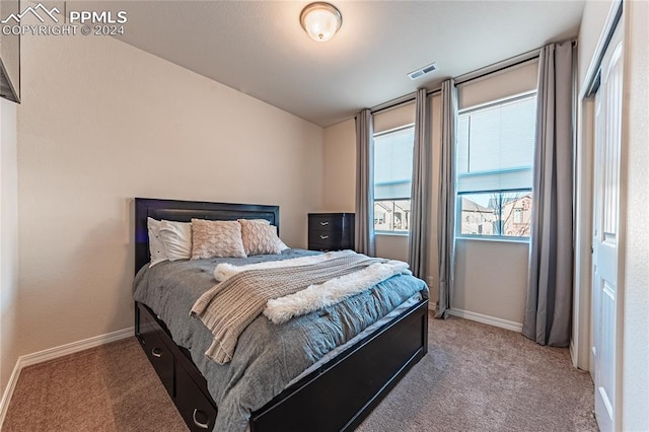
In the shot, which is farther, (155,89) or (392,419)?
(155,89)

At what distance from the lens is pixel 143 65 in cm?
250

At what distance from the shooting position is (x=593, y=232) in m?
1.73

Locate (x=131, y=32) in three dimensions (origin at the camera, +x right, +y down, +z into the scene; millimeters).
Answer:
(-1661, -1574, 2252)

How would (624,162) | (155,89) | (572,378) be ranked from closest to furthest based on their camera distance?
1. (624,162)
2. (572,378)
3. (155,89)

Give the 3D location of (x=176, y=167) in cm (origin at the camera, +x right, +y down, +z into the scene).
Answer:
(-153, -50, 272)

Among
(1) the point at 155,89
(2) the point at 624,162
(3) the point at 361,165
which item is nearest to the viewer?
(2) the point at 624,162

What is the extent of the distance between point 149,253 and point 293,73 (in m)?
2.32

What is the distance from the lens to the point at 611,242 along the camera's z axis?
1290 millimetres

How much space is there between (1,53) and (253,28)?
1.53 m

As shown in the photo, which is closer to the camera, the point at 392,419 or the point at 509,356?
the point at 392,419

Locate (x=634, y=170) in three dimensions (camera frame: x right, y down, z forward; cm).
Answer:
(106, -15, 90)

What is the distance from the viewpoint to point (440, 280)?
288 centimetres

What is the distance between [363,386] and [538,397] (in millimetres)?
1129

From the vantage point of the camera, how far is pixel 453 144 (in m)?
2.84

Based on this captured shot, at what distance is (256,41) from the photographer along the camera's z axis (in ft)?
7.60

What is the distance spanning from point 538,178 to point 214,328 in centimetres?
278

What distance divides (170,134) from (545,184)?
140 inches

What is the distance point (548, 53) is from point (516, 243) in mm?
1721

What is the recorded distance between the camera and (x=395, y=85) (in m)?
3.06

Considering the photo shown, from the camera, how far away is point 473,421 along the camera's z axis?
1417 millimetres

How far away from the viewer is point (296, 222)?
13.1ft

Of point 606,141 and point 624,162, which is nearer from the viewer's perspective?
point 624,162
